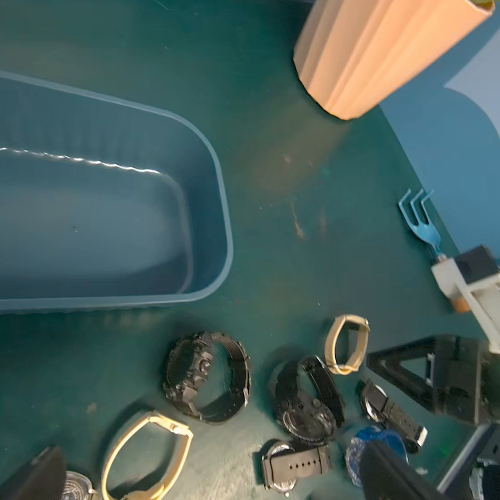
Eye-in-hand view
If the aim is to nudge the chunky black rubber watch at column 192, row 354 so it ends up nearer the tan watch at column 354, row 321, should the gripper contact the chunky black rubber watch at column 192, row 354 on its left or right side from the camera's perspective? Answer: left
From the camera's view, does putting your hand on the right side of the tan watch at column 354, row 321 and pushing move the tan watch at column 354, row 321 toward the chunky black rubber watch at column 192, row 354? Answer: yes
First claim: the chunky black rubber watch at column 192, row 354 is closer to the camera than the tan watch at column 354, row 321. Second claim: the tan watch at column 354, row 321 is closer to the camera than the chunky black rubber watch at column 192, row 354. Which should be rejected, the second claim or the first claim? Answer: the second claim
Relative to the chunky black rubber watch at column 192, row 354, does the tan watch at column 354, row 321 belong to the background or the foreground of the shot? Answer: the background
